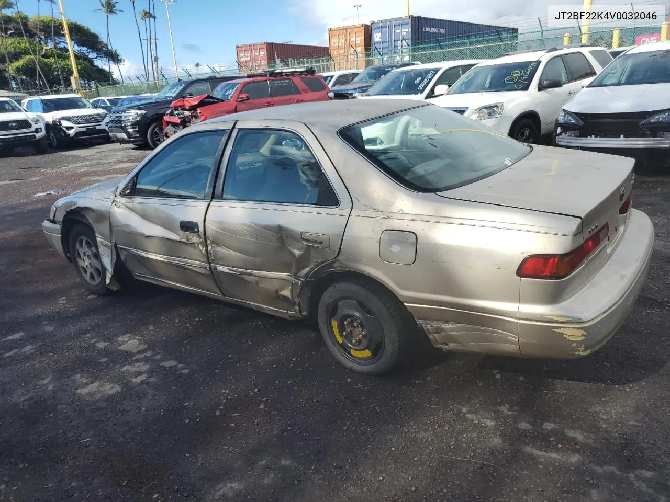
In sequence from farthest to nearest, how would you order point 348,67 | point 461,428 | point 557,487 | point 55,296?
point 348,67
point 55,296
point 461,428
point 557,487

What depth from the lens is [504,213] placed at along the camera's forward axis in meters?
2.41

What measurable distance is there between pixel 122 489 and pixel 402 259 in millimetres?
1701

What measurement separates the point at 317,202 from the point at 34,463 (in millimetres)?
1978

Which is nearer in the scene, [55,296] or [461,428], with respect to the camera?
[461,428]

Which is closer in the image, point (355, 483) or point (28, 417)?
point (355, 483)

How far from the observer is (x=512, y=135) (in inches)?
312

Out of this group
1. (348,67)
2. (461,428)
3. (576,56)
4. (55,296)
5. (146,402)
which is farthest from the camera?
(348,67)

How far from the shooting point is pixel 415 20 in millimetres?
27422

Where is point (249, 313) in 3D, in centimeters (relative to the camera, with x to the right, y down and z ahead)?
(-66, 49, 410)

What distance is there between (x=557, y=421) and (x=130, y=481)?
206 cm

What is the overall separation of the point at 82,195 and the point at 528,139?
6.60 m

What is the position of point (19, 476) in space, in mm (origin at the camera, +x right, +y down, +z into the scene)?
(-1533, 1095, 2551)

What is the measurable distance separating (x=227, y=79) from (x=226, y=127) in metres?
12.2

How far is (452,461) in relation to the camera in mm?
2377

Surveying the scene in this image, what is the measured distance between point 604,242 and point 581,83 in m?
7.67

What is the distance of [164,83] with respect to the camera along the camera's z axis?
127ft

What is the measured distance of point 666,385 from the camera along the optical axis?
275 centimetres

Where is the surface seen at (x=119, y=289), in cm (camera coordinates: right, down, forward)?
(-185, 33, 451)

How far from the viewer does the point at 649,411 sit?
256cm

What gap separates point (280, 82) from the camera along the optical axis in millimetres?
13484

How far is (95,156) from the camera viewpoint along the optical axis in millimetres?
15453
